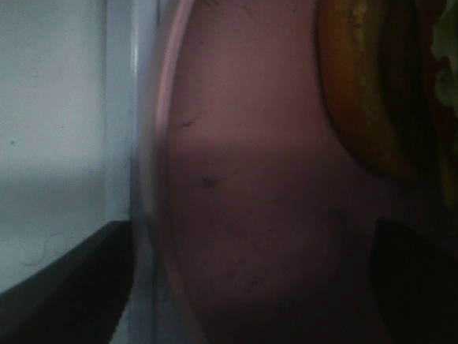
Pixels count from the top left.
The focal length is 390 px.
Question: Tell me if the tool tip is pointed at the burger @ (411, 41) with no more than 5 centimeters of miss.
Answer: no

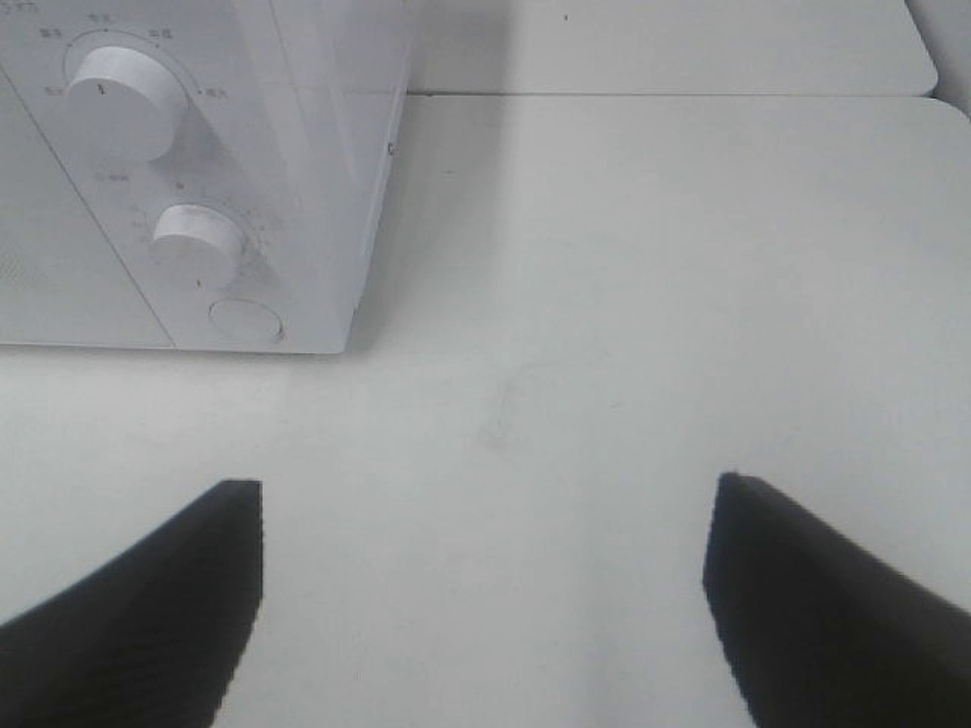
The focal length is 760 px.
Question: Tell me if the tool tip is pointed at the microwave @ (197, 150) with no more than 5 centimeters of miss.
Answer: no

